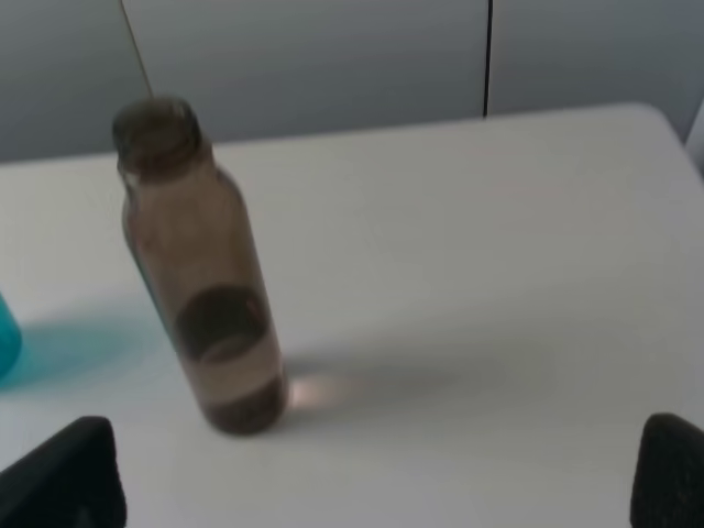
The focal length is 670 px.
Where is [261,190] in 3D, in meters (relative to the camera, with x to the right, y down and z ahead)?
(-0.081, -0.065, 0.584)

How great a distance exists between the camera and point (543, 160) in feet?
1.929

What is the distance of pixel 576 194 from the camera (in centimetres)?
55.5

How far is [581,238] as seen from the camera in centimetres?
51.9

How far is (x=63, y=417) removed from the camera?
44.7 centimetres

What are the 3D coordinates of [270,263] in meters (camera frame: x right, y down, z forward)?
(-0.066, -0.001, 0.523)

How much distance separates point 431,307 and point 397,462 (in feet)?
0.407

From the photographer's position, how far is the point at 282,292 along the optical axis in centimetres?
50.2

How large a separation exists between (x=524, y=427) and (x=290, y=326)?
0.567 feet

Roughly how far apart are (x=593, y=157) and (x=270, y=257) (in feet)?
0.962

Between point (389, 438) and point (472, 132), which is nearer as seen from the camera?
point (389, 438)

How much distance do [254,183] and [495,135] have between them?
22.4cm

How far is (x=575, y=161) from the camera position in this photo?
58.4 centimetres

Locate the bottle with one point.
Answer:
(205,276)

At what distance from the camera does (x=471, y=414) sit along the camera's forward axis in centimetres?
41.8

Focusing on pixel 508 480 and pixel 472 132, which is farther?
pixel 472 132

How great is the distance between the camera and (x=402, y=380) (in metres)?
0.440
